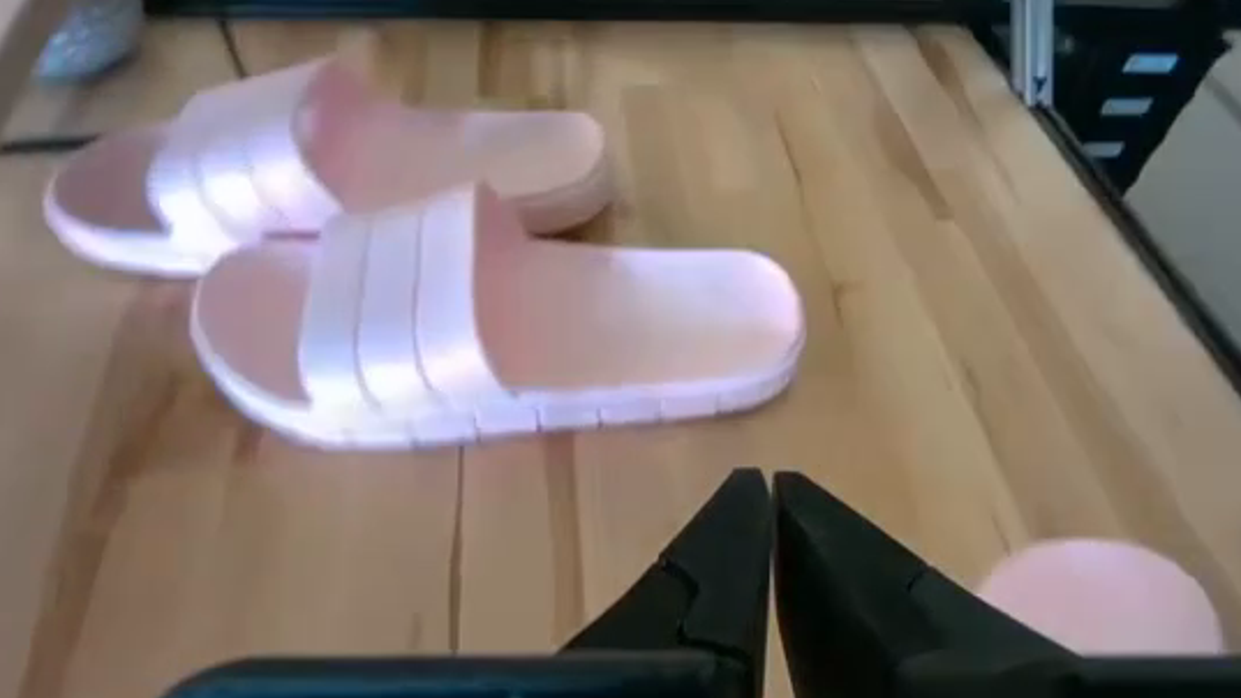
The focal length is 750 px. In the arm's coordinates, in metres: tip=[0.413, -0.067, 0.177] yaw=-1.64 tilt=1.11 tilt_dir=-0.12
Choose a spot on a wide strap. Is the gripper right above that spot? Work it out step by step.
Wide strap: pixel (236, 188)
Where the gripper would land: below the picture
Gap right in the picture ≈ -0.199 m
Gap up in the picture ≈ 0.211 m
Picture right, in the arm's axes = (cos(yaw), sin(yaw)) = (cos(-1.64), sin(-1.64)) = (-0.069, -0.998)
Picture up, in the arm's axes = (-sin(yaw), cos(yaw)) = (0.998, -0.069)
Move = gap right · picture right + gap up · picture up = -0.199 · (-0.069, -0.998) + 0.211 · (0.998, -0.069) = (0.224, 0.184) m
New position = tip + move = (0.413, -0.067) + (0.224, 0.184) = (0.637, 0.117) m
Distance to move = √(0.224² + 0.184²) = 0.290 m
Lined up (within 0.02 m)? 0.290 ≥ 0.02, so no
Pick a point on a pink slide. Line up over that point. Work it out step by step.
Pink slide: pixel (287, 151)
Where the gripper would land: below the picture
Gap right in the picture ≈ -0.177 m
Gap up in the picture ≈ 0.219 m
Picture right, in the arm's axes = (cos(yaw), sin(yaw)) = (cos(-1.64), sin(-1.64)) = (-0.069, -0.998)
Picture up, in the arm's axes = (-sin(yaw), cos(yaw)) = (0.998, -0.069)
Move = gap right · picture right + gap up · picture up = -0.177 · (-0.069, -0.998) + 0.219 · (0.998, -0.069) = (0.231, 0.162) m
New position = tip + move = (0.413, -0.067) + (0.231, 0.162) = (0.644, 0.095) m
Distance to move = √(0.231² + 0.162²) = 0.282 m
Lined up to begin with (within 0.02 m)? 0.282 ≥ 0.02, so no
